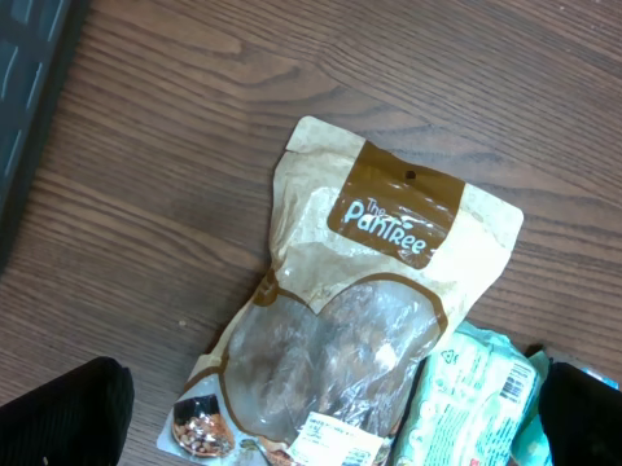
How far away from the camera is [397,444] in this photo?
267 mm

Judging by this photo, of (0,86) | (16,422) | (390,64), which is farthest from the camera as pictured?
(390,64)

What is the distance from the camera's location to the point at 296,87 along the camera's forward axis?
272mm

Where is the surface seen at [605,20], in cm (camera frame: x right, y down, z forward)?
(20.2, -14.6, 27.7)

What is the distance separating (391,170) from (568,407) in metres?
0.19

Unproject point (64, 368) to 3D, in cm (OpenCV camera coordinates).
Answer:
(-15.9, 8.8, 27.8)

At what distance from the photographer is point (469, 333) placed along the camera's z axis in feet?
0.90

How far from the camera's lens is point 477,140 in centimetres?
27.8

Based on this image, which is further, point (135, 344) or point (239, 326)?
point (135, 344)

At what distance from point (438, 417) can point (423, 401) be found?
14 millimetres

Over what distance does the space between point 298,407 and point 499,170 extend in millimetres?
200

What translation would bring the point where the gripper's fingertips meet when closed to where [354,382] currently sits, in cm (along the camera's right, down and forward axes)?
(2.2, 5.5, 15.3)

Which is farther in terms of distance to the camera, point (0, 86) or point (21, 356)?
point (21, 356)

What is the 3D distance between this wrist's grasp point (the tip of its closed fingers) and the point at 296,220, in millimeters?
157

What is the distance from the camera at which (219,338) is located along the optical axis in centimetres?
27.9

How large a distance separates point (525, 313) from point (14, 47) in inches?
12.99

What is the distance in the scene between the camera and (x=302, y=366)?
24.5cm

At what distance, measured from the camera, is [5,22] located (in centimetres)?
18.6

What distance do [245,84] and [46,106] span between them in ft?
0.38

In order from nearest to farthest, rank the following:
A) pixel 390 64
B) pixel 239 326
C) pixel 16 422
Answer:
pixel 16 422 → pixel 239 326 → pixel 390 64

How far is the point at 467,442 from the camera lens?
0.868 feet

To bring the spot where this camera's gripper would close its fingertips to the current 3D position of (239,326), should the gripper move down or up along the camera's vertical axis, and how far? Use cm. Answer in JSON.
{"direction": "down", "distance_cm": 2.2}

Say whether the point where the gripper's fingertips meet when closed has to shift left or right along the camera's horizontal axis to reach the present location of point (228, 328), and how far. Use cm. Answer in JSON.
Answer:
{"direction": "left", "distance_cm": 5.3}

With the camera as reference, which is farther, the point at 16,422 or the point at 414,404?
the point at 414,404

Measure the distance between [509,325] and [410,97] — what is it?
0.17m

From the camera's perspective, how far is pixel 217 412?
0.25 metres

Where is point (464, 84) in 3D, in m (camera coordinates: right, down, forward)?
(0.103, -0.099, 0.276)
